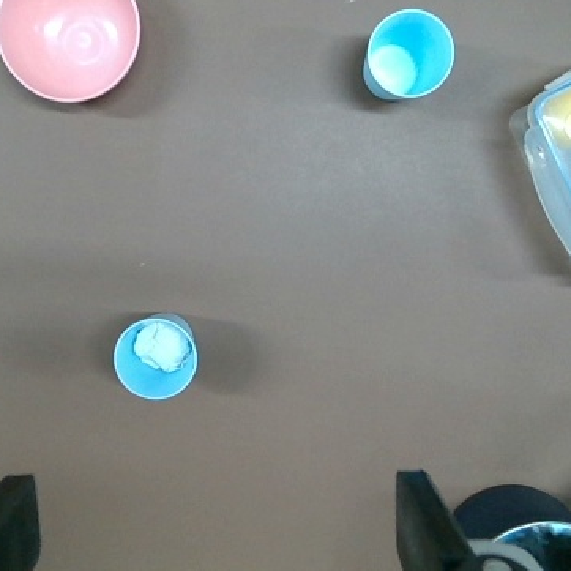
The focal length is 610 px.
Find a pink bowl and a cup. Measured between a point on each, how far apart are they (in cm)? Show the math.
Pink bowl: pixel (68, 14), depth: about 58.9 cm
Cup: pixel (410, 46), depth: about 59.0 cm
Difference across the image: about 33.3 cm
Depth difference = 59.0 - 58.9 = 0.1 cm
Distance = sqrt(difference across the image^2 + depth difference^2) = sqrt(33.3^2 + 0.1^2) = 33.3 cm
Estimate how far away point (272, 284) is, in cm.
63.2
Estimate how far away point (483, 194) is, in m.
0.62
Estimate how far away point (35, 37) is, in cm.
58.4
